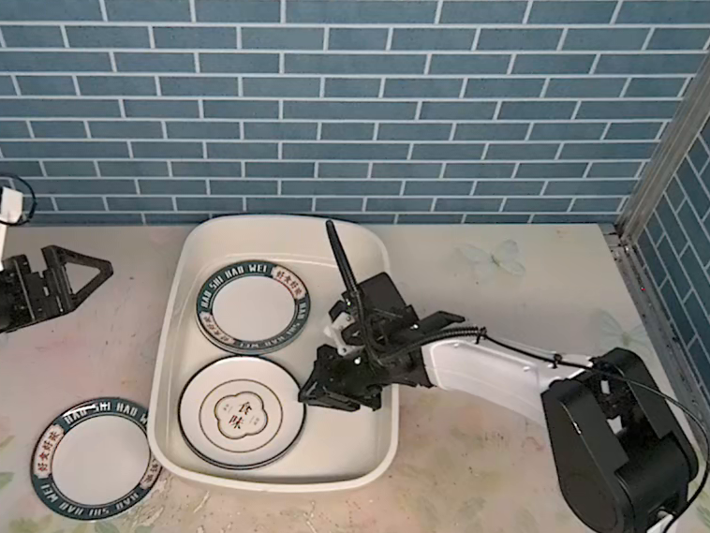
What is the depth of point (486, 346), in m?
0.665
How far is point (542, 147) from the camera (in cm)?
114.6
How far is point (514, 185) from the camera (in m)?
1.210
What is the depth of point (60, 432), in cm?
96.7
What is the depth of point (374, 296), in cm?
80.7
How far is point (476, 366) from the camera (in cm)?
65.4
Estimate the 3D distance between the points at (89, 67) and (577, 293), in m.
0.862
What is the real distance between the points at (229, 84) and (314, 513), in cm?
63.3
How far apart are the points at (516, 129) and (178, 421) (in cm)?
70.6
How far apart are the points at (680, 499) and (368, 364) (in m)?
0.359
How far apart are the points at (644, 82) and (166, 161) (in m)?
0.765
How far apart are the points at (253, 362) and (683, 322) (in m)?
0.708
